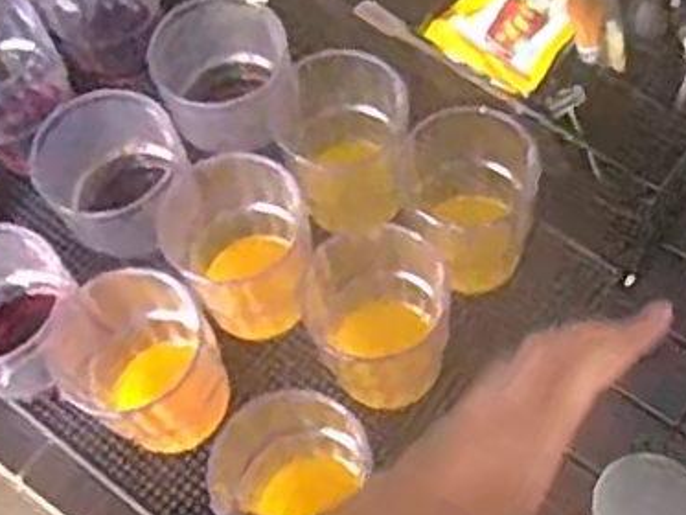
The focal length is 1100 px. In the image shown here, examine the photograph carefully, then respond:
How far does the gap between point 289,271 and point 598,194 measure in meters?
0.220

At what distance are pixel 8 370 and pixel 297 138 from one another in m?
0.216

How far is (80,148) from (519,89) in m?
0.286

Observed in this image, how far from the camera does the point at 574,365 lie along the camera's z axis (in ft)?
1.369

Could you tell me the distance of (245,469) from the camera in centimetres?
61.8

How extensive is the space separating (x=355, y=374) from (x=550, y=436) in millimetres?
224

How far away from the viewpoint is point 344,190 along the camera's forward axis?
0.673 metres

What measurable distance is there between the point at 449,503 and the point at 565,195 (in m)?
0.339

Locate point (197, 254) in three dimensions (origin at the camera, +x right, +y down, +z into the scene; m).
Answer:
(-0.087, -0.002, 0.684)

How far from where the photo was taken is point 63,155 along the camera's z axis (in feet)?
2.378

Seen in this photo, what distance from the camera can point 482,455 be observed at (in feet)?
1.347

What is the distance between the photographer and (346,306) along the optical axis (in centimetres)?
66.0

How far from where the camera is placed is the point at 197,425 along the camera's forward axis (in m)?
0.639

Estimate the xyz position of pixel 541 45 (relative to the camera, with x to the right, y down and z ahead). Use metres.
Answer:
(0.122, -0.131, 0.661)

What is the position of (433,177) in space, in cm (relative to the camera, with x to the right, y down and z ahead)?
(5.6, -5.0, 67.9)

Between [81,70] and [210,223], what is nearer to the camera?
[210,223]

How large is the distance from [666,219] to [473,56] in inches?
6.76

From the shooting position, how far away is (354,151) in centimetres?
71.5

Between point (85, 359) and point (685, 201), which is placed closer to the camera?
point (85, 359)

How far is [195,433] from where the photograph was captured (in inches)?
25.19
